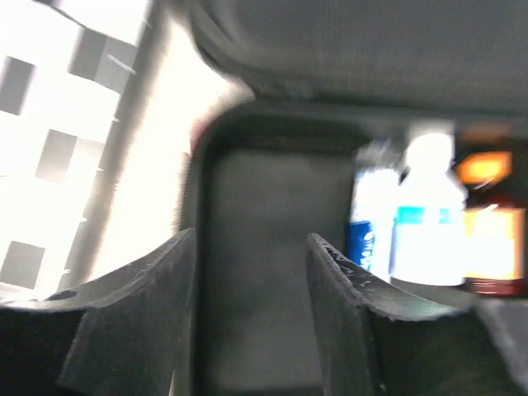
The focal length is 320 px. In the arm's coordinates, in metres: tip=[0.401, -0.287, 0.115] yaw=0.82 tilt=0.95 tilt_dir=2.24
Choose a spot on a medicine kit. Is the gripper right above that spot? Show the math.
Medicine kit: at (256, 214)
Where the gripper would land: (230, 230)
Error right in the picture ≈ 0.019 m
Error up in the picture ≈ 0.011 m
Picture right, in the arm's axes = (cos(yaw), sin(yaw)) = (cos(0.82), sin(0.82)) = (0.682, 0.731)
Picture up, in the arm's axes = (-sin(yaw), cos(yaw)) = (-0.731, 0.682)
Move = error right × picture right + error up × picture up = 0.019 × (0.682, 0.731) + 0.011 × (-0.731, 0.682) = (0.005, 0.021) m
Goal = tip + move = (0.401, -0.287) + (0.005, 0.021) = (0.406, -0.266) m
Length of the move = √(0.005² + 0.021²) = 0.022 m
Lined up (within 0.02 m)? 0.022 ≥ 0.02, so no
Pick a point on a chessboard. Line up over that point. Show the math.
Chessboard: at (49, 124)
Where the gripper would land: (230, 230)
Error right in the picture ≈ -0.119 m
Error up in the picture ≈ 0.068 m
Picture right, in the arm's axes = (cos(yaw), sin(yaw)) = (cos(0.82), sin(0.82)) = (0.682, 0.731)
Picture up, in the arm's axes = (-sin(yaw), cos(yaw)) = (-0.731, 0.682)
Move = error right × picture right + error up × picture up = -0.119 × (0.682, 0.731) + 0.068 × (-0.731, 0.682) = (-0.131, -0.041) m
Goal = tip + move = (0.401, -0.287) + (-0.131, -0.041) = (0.270, -0.328) m
Length of the move = √((-0.131)² + (-0.041)²) = 0.137 m
Lined up to begin with (within 0.02 m)? 0.137 ≥ 0.02, so no
